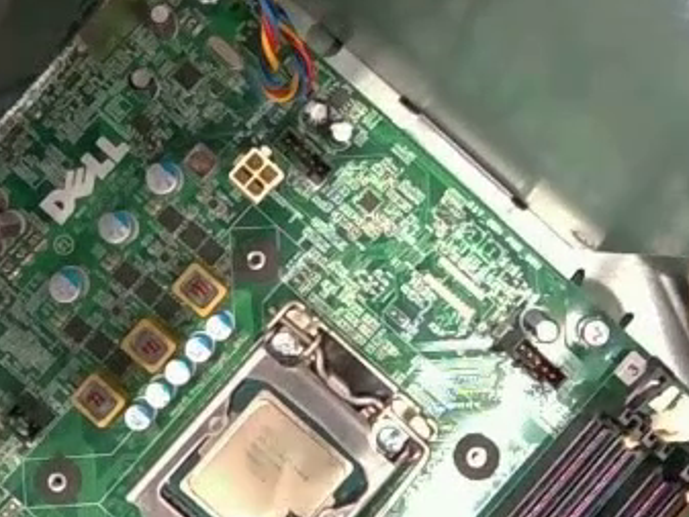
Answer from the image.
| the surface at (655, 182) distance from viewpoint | 15.1 centimeters |
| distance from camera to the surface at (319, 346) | 20.8 centimeters |
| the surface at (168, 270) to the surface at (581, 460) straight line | 11.5 centimeters |
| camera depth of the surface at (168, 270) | 20.5 centimeters |
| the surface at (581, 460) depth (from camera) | 21.3 centimeters |
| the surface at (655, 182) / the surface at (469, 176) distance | 7.1 centimeters |
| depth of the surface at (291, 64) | 20.5 centimeters |
